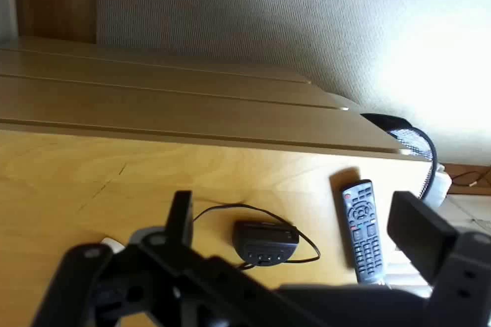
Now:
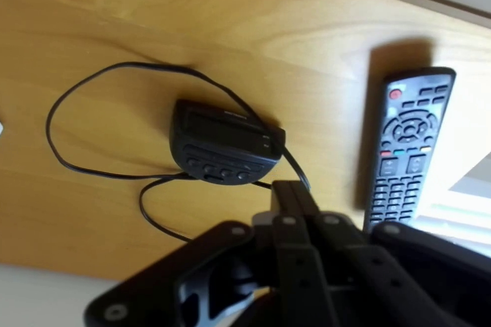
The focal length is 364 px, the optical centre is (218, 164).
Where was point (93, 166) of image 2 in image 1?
hidden
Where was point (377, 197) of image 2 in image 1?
[358, 255]
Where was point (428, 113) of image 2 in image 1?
[367, 202]
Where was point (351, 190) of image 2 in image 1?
[342, 255]
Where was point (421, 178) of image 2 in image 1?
[377, 237]
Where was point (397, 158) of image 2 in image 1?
[360, 229]
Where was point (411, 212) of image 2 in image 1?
[381, 261]
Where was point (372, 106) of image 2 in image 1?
[338, 204]
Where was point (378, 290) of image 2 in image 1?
on the gripper
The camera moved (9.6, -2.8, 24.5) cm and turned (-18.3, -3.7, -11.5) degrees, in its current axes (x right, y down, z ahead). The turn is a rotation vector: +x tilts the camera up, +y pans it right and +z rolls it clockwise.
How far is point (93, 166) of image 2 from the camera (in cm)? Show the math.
Match in image 1: hidden, so can't triangulate
Estimated depth ≈ 36.8 cm
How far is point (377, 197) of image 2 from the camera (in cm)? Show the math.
Match in image 1: (358, 255)
Lens distortion: small
Without the rotation = (358, 255) rotated by (18.3, 3.7, 11.5) degrees = (370, 166)
Parallax in y = 166 - 197 = -31 px
Pixels from centre = 166 - 164 = 2 px
Depth = (focal length × move down - pixels from centre × move ahead) / parallax = (364 × (-2.8) - 2 × 24.5) / (-31) = (-1019.2 - 49) / (-31) = -1068.2 / (-31) = 34.5 cm
